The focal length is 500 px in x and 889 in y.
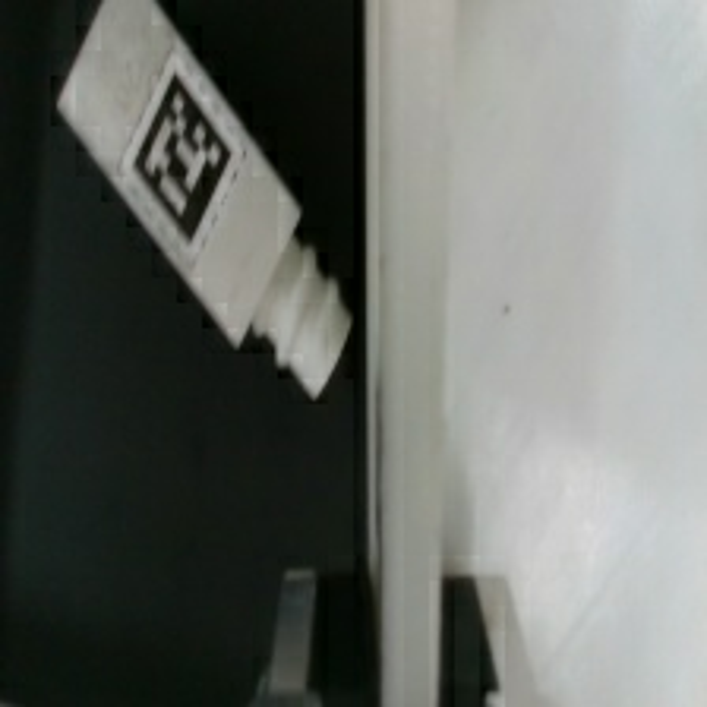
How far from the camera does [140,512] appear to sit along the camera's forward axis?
0.180 meters

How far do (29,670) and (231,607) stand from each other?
73 mm

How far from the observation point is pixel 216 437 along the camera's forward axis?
18.0cm

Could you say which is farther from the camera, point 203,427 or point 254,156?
point 203,427

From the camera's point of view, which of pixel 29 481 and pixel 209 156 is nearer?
pixel 209 156

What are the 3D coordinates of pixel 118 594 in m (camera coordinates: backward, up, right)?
(-0.181, -0.050, -0.087)

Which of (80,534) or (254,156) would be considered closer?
(254,156)

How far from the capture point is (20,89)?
0.542 ft

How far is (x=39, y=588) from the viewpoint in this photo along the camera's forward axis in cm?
17.8

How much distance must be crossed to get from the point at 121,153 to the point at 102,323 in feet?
0.155

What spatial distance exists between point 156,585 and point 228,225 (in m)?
0.086

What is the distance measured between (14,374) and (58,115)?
2.06 inches

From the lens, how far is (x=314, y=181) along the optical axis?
6.92 inches

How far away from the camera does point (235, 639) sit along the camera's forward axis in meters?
0.187

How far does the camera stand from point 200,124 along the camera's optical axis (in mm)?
142

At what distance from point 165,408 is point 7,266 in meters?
0.058

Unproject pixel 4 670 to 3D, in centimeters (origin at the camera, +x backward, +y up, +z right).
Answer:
(-18.0, -6.6, -12.8)

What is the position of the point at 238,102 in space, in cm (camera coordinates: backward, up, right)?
(-17.1, 4.7, -4.1)

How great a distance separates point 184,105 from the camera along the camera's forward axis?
0.463 feet

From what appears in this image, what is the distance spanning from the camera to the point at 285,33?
0.171 metres
